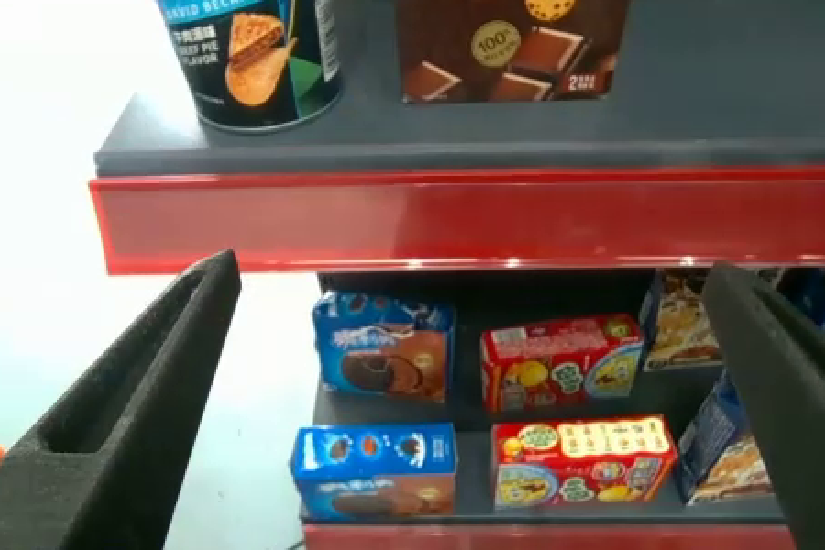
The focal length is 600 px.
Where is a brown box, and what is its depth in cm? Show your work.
Pixel: (506, 41)
Opposite edges: (398, 38), (620, 38)
Size in the image = 620 − 398 = 222 px
Real size ≈ 8.9 cm
Depth = focal length × real size ÷ size in the image = 600 × 8.9 ÷ 222 = 24.1 cm
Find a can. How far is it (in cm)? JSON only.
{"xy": [250, 48], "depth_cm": 23.3}
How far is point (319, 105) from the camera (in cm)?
26.2
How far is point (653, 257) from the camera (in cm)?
24.8
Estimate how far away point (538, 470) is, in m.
0.514
